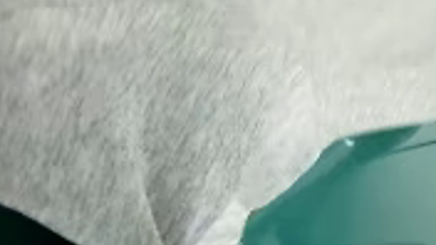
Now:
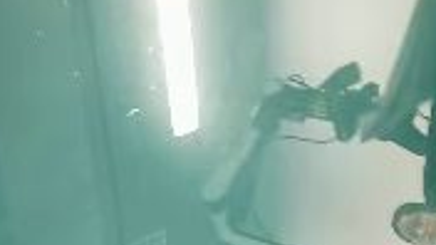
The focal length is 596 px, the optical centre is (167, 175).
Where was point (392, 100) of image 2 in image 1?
out of view
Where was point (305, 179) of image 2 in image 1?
out of view
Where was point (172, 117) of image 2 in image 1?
out of view
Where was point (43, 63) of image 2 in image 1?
out of view
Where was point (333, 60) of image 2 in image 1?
out of view
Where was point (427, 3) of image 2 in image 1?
out of view
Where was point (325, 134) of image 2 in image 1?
out of view
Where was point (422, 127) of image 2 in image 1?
out of view
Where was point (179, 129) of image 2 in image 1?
out of view
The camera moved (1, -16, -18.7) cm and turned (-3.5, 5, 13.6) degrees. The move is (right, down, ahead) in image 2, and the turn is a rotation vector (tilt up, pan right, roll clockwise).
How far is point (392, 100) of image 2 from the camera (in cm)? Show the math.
Same point in image 1: out of view, so can't triangulate
Depth by eye ≈ 59.7 cm
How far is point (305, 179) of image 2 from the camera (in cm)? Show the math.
Same point in image 1: out of view, so can't triangulate
Depth by eye ≈ 53.6 cm
